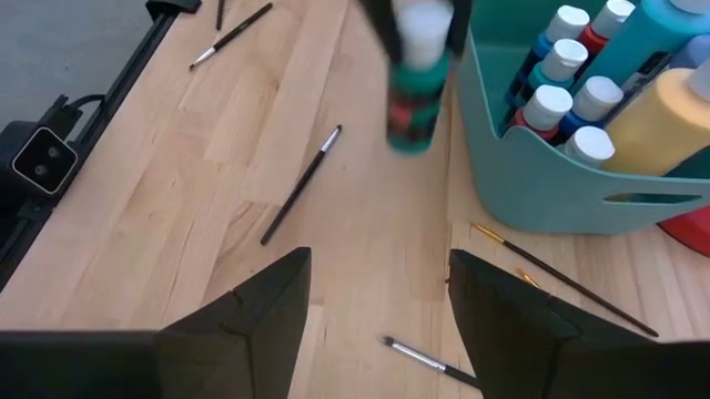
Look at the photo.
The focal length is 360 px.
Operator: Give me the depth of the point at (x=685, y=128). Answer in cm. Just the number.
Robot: 20.6
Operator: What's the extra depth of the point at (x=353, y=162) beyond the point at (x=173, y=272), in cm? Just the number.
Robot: 5.8
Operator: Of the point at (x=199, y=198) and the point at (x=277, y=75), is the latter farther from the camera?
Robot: yes
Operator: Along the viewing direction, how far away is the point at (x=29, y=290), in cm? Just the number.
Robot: 27.1
